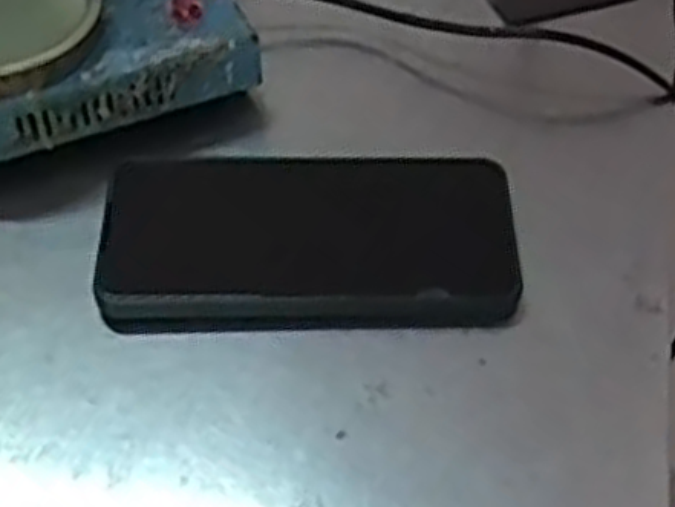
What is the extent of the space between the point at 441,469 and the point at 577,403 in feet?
0.206

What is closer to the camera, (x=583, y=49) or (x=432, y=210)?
(x=432, y=210)

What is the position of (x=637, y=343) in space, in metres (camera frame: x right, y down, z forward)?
(0.123, 0.037, 0.446)

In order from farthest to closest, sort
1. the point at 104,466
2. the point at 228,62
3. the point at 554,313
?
the point at 228,62 → the point at 554,313 → the point at 104,466

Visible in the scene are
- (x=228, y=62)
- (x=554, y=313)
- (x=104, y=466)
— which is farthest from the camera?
(x=228, y=62)

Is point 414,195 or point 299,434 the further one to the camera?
point 414,195

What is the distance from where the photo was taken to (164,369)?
1.410ft

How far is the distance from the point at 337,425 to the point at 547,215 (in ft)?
0.554

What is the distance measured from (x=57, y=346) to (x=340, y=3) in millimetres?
231

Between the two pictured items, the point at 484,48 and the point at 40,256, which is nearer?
the point at 40,256

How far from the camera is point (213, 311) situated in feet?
1.469

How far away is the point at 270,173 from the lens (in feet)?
1.594

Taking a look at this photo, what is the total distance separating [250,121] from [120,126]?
65mm

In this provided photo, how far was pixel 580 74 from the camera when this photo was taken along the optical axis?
535 millimetres

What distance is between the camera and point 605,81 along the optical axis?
0.535m

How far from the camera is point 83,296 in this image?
0.450 metres

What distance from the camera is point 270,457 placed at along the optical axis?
16.03 inches

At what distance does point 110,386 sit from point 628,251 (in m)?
0.257

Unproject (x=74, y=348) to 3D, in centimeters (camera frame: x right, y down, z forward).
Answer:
(-10.2, 3.7, 43.9)

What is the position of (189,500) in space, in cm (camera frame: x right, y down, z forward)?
(-5.3, 8.8, 39.6)

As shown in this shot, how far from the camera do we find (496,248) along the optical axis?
460mm

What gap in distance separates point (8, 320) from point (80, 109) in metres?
0.097

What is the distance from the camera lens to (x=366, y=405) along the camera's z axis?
0.422m
